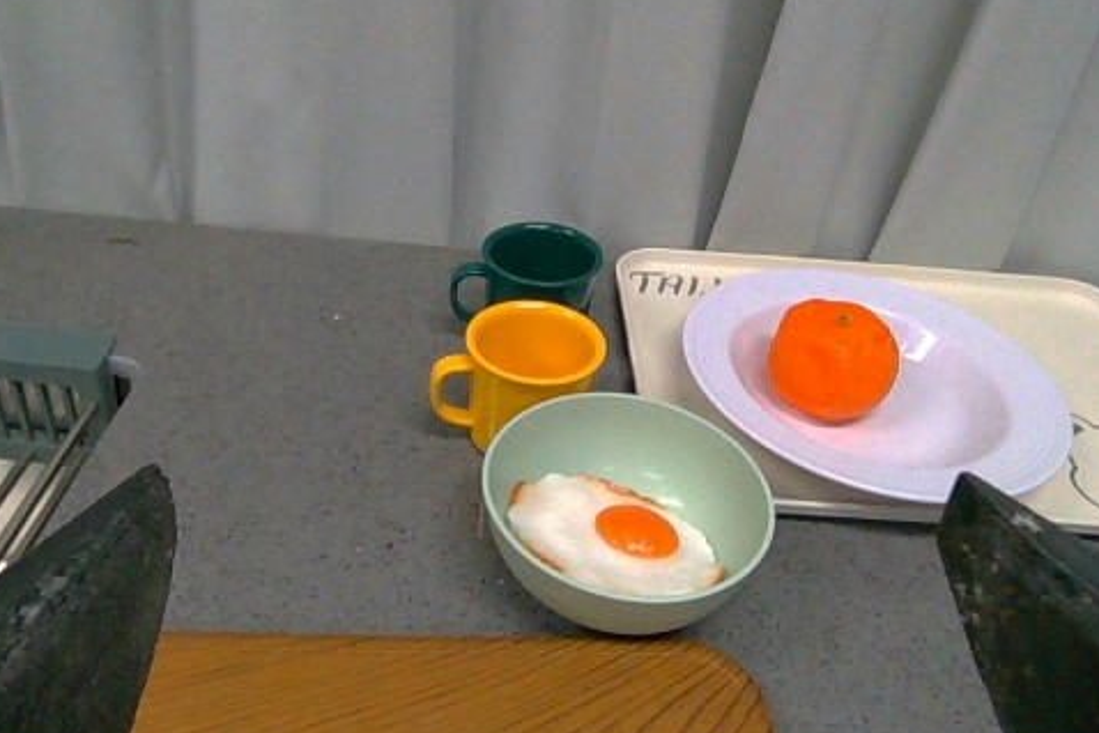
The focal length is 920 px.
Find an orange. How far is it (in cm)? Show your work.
Pixel: (831, 355)
Edge pixels: (776, 331), (891, 389)
Size in pixels = sqrt((891 - 776)**2 + (389 - 331)**2) = 129 px
True size ~ 7.2 cm
Depth = focal length * true size / size in pixels = 920 * 7.2 / 129 = 51.3 cm
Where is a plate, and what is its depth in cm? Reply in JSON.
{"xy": [975, 405], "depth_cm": 57.6}
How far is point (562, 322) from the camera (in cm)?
52.2
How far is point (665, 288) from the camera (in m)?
0.680
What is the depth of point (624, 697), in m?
0.379
